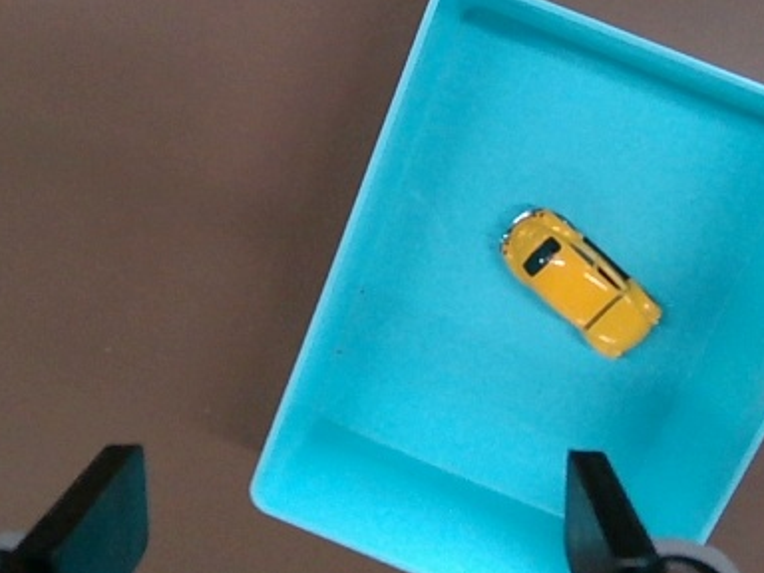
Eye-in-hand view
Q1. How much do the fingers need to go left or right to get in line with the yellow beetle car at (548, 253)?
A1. 95 millimeters right.

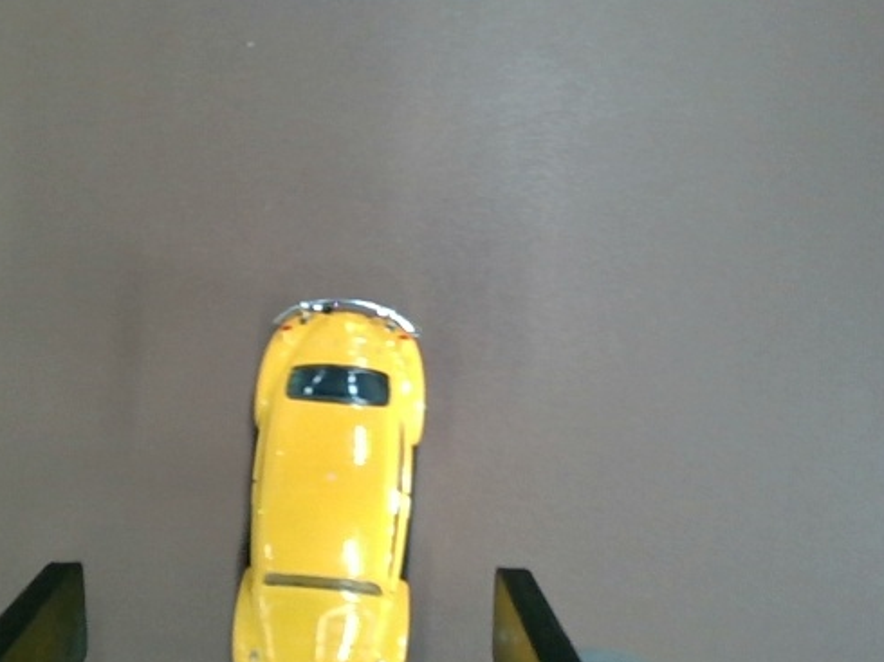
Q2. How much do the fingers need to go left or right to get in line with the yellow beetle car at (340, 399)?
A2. 11 millimeters right.

